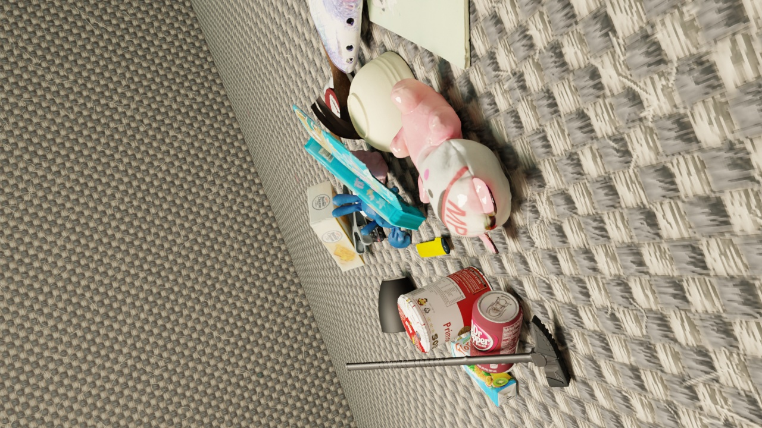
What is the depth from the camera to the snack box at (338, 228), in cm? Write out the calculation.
Opposite edges: (314, 185), (349, 270)
Physical size across the line of sight ≈ 20.7 cm
Size in the image = √((349 - 314)² + (270 - 185)²) = 92 px
Focal length ≈ 550 px
Distance = focal length · physical size / size in the image = 550 · 20.7 / 92 = 123.8 cm
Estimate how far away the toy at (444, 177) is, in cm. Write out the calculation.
Opposite edges: (391, 91), (507, 220)
Physical size across the line of sight ≈ 20.6 cm
Size in the image = √((507 - 391)² + (220 - 91)²) = 173 px
Distance = focal length · physical size / size in the image = 550 · 20.6 / 173 = 65.5 cm
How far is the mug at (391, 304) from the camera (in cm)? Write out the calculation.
Opposite edges: (401, 277), (387, 333)
Physical size across the line of sight ≈ 11.7 cm
Size in the image = √((401 - 387)² + (333 - 277)²) = 58 px
Distance = focal length · physical size / size in the image = 550 · 11.7 / 58 = 110.9 cm
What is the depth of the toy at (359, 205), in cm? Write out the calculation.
Opposite edges: (333, 198), (409, 245)
Physical size across the line of sight ≈ 16.2 cm
Size in the image = √((409 - 333)² + (245 - 198)²) = 89 px
Distance = focal length · physical size / size in the image = 550 · 16.2 / 89 = 100.1 cm
